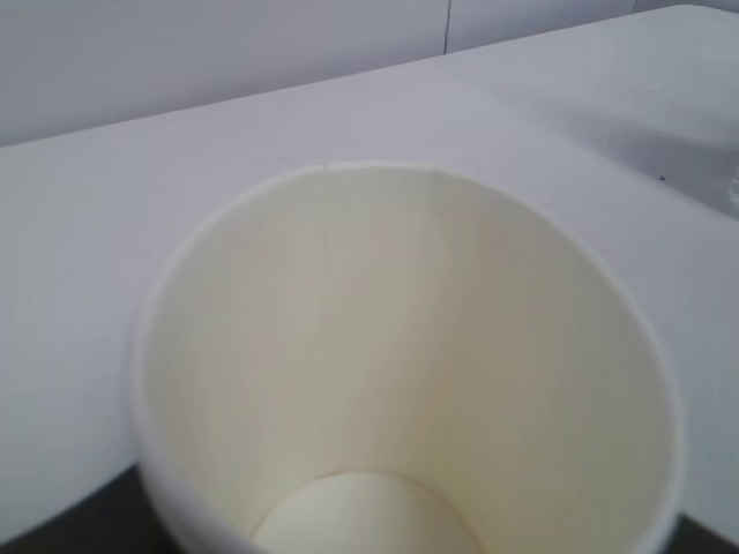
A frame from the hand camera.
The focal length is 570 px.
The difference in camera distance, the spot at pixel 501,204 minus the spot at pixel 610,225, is -14.0 cm.
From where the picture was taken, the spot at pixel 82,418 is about 15.3 cm away.
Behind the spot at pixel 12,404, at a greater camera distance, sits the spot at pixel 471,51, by 29.9 cm.
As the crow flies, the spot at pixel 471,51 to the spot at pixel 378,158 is 21.3 cm.
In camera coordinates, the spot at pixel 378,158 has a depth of 29.2 cm.
